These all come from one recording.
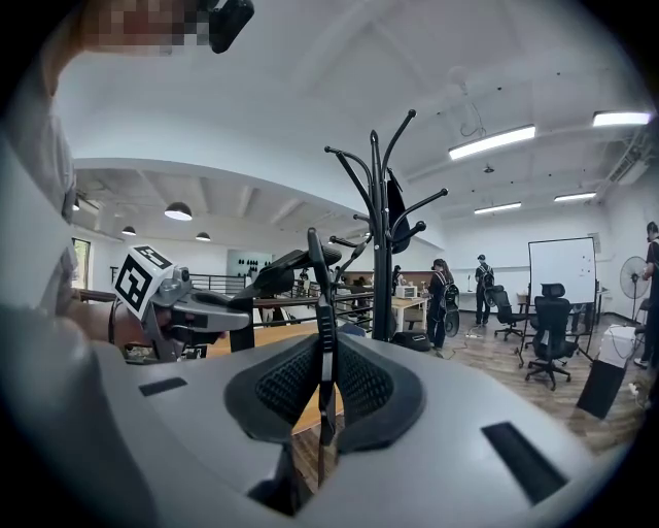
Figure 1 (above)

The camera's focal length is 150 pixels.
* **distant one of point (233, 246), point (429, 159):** Point (233, 246).
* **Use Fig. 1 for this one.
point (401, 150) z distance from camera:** 7.9ft.
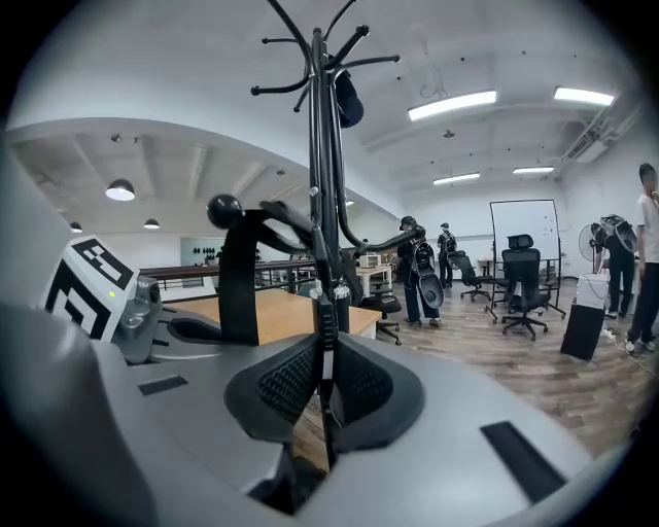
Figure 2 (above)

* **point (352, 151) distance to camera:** 8.7ft.
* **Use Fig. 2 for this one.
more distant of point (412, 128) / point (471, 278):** Point (471, 278).
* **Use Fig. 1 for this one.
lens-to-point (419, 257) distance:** 16.7ft.
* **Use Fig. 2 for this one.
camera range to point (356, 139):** 9.1ft.
